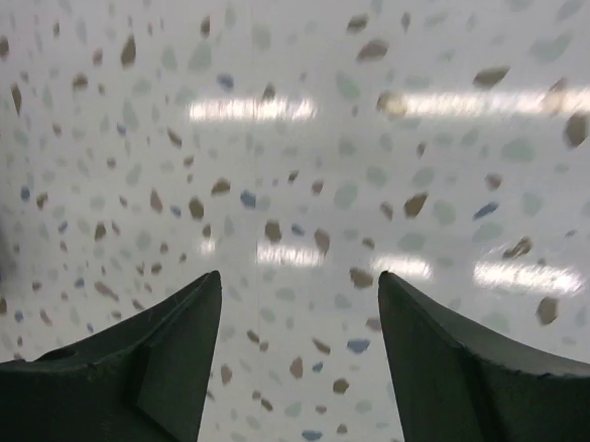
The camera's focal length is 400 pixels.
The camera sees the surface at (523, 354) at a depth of 7.2cm.
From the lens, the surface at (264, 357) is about 34.3cm away.
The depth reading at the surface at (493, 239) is 26.5cm.
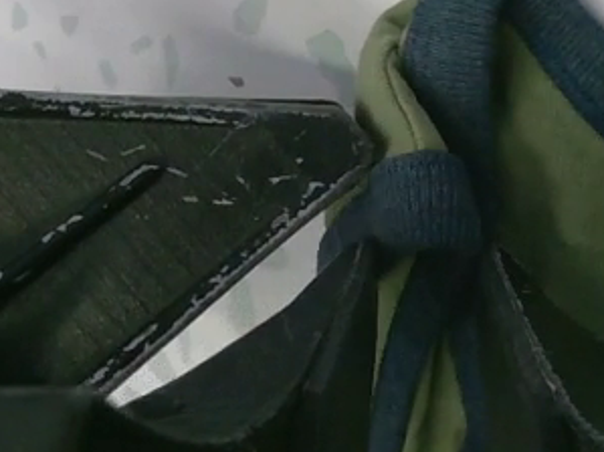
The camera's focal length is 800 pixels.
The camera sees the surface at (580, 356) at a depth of 8.8cm.
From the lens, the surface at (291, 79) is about 18.7cm away.
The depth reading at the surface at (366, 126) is 14.6cm.
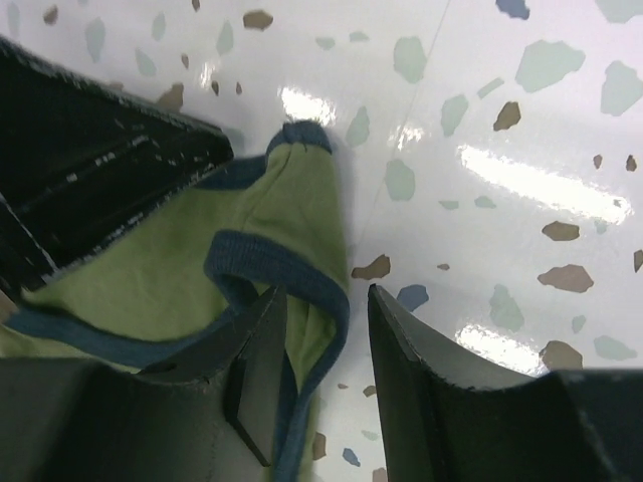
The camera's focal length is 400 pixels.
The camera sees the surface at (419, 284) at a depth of 18.1cm.
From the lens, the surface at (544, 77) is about 15.3cm away.
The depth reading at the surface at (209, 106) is 18.6cm.
